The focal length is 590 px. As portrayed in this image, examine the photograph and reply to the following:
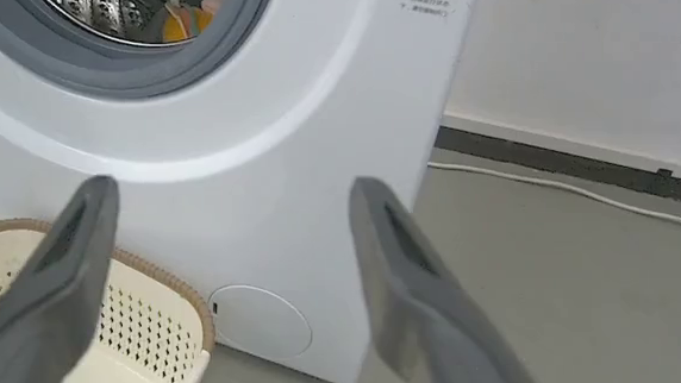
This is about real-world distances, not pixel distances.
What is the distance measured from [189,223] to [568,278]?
0.57 meters

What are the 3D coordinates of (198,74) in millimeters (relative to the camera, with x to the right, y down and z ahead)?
(-117, -97, 468)

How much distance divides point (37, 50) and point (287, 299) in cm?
33.8

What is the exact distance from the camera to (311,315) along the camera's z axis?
58.9cm

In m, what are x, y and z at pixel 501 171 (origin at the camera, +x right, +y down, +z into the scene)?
(0.260, -0.034, 1.042)

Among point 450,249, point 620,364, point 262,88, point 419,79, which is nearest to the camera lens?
point 419,79

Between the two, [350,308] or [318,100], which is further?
[350,308]

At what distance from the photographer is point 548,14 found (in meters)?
0.90

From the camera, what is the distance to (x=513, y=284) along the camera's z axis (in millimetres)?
858

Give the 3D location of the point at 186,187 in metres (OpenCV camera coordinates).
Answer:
(-0.141, -0.003, 0.522)

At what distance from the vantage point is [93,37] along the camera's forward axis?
0.56 metres

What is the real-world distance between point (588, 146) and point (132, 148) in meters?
0.76

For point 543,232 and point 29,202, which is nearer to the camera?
point 29,202

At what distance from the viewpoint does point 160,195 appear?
0.53 metres

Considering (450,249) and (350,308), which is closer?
(350,308)

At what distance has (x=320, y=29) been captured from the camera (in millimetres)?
424

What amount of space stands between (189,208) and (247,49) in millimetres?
170

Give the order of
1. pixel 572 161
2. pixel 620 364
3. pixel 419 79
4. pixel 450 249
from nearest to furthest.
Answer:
pixel 419 79 → pixel 620 364 → pixel 450 249 → pixel 572 161

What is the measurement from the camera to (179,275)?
59.6 cm

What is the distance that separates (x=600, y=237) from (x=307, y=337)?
1.795 ft

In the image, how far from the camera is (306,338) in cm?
61.2

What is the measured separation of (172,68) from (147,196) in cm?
13.8

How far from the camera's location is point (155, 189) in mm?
532
